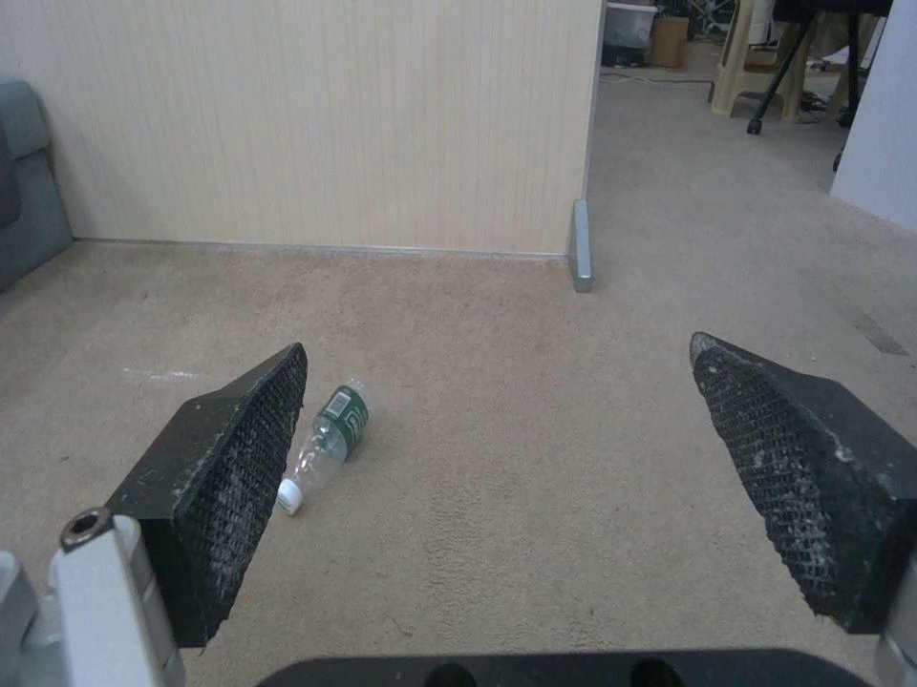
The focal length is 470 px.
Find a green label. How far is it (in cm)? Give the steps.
Position in the image: (345, 411)
Edge pixels: (336, 426), (366, 407)
Size in the image = sqrt((366 - 336)^2 + (426 - 407)^2) = 36 px
Real size ≈ 4.7 cm
Depth = focal length * real size / size in the image = 470 * 4.7 / 36 = 61.4 cm
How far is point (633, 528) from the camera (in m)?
0.55
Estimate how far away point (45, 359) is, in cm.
81.4
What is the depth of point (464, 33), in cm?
91.8
